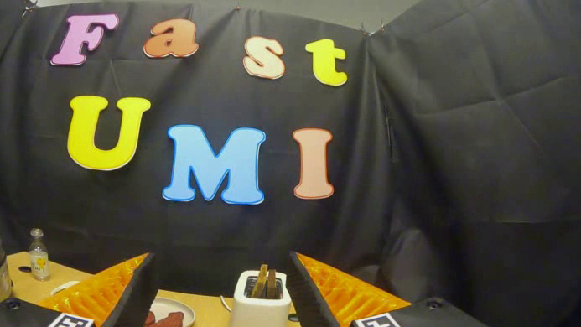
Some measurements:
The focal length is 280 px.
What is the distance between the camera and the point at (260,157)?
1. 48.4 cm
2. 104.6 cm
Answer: 2. 104.6 cm
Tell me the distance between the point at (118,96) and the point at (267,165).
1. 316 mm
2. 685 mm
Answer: 2. 685 mm
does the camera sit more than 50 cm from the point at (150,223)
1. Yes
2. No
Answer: 1. Yes
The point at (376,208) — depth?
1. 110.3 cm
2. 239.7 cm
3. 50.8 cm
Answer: 1. 110.3 cm
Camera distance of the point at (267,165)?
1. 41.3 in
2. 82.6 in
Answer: 1. 41.3 in
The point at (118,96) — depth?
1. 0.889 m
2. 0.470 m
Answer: 1. 0.889 m
